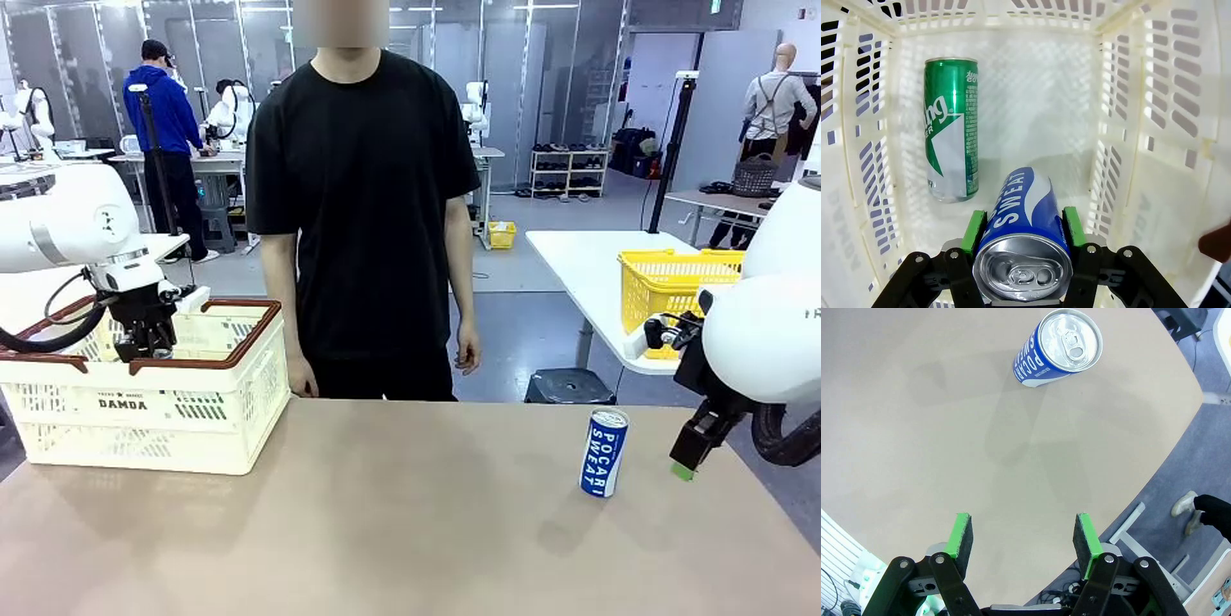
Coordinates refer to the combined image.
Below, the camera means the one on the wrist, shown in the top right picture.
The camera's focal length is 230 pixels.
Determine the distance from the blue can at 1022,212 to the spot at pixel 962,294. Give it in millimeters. It comes to 57 mm.
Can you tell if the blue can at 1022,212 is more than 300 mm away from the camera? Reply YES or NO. NO
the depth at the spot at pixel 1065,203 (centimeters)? 27.5 cm or so.
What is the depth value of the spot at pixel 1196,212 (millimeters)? I'd say 98 mm.
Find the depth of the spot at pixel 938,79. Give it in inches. It's 7.3 in away.
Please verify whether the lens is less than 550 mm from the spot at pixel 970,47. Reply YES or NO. YES
